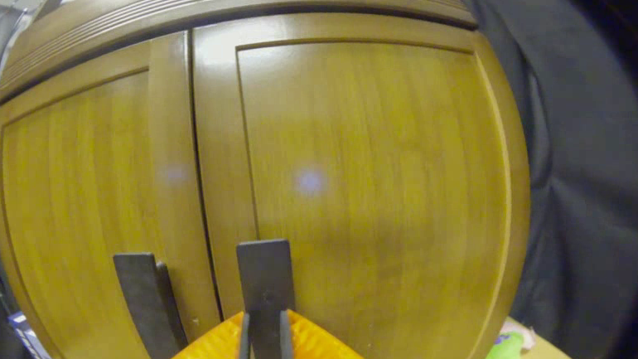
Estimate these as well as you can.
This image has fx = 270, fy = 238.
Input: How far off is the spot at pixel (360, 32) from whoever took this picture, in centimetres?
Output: 19.2
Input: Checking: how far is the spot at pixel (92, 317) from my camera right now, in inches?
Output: 5.8
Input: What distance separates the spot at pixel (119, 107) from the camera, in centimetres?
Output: 16.4
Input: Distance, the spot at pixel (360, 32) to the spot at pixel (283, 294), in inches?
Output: 9.0
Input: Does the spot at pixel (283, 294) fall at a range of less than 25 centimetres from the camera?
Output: Yes
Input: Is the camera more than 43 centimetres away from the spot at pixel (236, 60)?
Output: No
